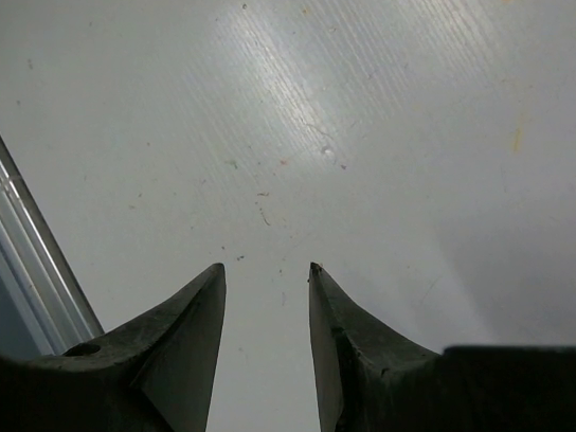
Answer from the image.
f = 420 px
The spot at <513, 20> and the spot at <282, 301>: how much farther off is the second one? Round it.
9 cm
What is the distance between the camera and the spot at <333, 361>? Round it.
8 cm
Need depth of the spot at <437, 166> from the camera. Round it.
24 cm
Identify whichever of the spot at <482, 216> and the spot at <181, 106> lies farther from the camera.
the spot at <181, 106>
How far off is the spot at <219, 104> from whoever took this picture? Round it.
29 cm
